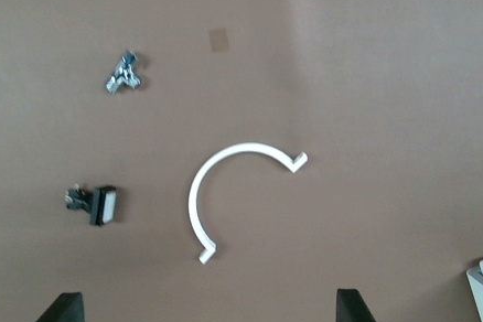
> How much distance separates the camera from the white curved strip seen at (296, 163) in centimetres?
56.4
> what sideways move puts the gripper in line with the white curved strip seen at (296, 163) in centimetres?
8.4 to the right
